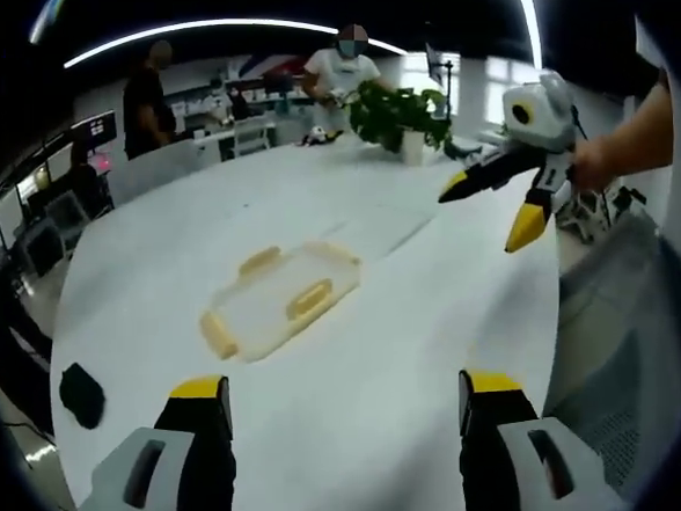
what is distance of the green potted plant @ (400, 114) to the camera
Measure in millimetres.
Approximately 659 mm
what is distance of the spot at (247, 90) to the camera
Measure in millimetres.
Approximately 3596 mm
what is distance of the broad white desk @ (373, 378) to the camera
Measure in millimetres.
Approximately 193 mm
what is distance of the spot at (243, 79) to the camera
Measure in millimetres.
Approximately 3439 mm
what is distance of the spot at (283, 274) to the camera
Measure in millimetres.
Approximately 313 mm
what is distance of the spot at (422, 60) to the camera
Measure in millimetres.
Approximately 3708 mm
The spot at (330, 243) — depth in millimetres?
Approximately 368 mm
